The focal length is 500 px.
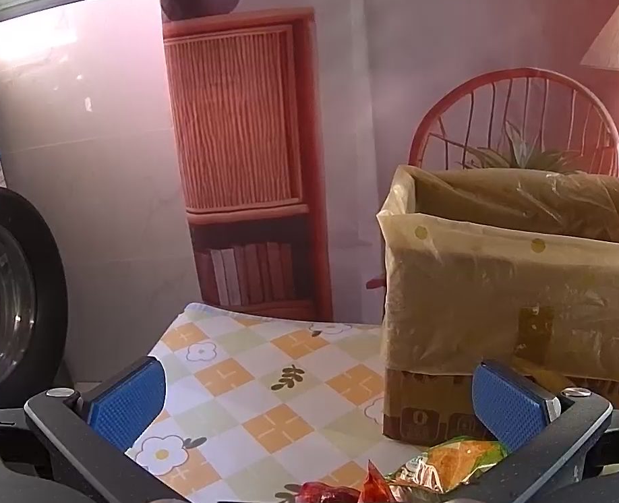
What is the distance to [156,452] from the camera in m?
0.468

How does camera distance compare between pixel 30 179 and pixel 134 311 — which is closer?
pixel 30 179

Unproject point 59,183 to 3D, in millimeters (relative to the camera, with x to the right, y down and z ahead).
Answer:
(-569, -153, 1041)

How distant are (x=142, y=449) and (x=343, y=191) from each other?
45.6 centimetres

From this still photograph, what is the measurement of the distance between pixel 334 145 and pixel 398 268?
14.46 inches

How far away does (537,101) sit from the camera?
0.698 m

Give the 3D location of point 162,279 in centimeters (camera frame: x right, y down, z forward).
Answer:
(-34.5, 6.6, 115.6)

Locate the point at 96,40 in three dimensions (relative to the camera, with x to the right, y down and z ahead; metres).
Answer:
(-0.441, -0.435, 0.913)

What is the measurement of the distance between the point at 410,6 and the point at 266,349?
49.9 centimetres

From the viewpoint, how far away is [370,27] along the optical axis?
641mm

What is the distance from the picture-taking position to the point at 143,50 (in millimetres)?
927

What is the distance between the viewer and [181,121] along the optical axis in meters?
0.679

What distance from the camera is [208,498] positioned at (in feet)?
1.359

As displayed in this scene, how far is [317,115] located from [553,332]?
1.471ft

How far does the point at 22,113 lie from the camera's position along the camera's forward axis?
96.4 centimetres

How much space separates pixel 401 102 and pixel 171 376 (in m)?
0.482

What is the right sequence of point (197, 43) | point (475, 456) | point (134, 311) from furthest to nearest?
point (134, 311) > point (197, 43) > point (475, 456)

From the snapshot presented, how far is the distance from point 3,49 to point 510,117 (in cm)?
102.7

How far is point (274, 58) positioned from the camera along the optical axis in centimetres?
64.4

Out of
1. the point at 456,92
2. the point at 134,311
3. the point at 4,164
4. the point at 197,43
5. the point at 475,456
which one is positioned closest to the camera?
the point at 475,456

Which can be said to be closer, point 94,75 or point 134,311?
point 94,75

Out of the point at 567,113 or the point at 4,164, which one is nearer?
the point at 567,113

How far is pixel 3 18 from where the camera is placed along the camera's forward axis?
2.956 ft
